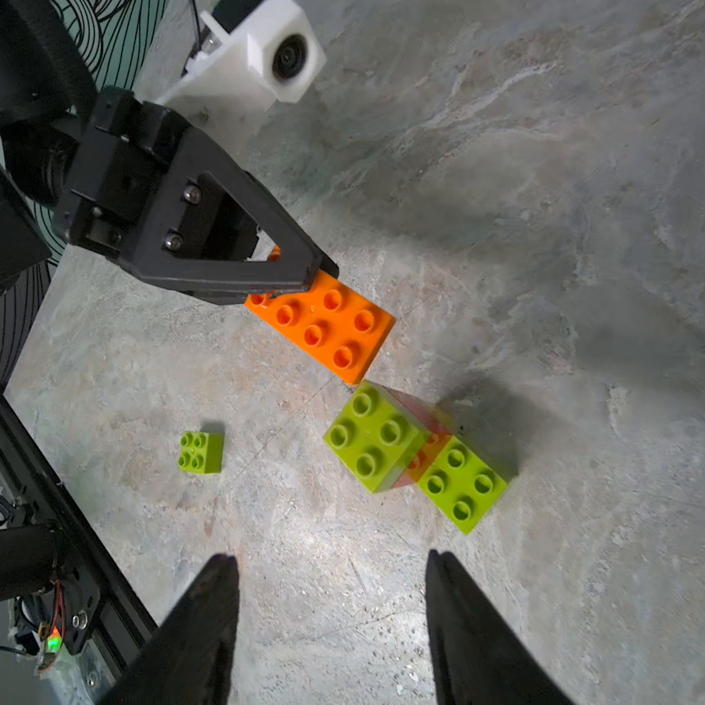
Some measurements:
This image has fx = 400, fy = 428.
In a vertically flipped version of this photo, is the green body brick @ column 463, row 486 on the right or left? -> right
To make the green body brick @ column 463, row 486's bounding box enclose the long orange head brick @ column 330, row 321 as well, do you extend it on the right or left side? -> left
